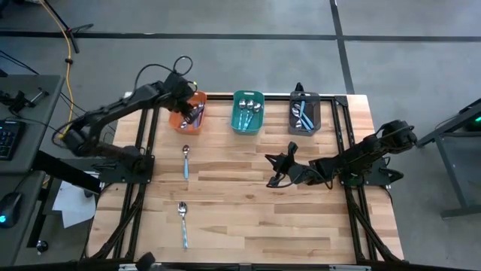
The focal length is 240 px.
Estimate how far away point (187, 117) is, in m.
0.92
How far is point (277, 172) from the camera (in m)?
0.83
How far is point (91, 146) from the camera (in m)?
0.68
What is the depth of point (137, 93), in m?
0.76
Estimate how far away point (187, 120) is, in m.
0.92
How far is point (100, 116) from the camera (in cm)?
67.1
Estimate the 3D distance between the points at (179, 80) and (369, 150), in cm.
64.2
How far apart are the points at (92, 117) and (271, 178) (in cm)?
60.5
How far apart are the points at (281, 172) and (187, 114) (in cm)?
41.5
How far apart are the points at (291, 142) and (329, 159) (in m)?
0.15
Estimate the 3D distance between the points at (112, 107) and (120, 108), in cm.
2.2
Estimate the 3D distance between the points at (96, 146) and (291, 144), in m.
0.64
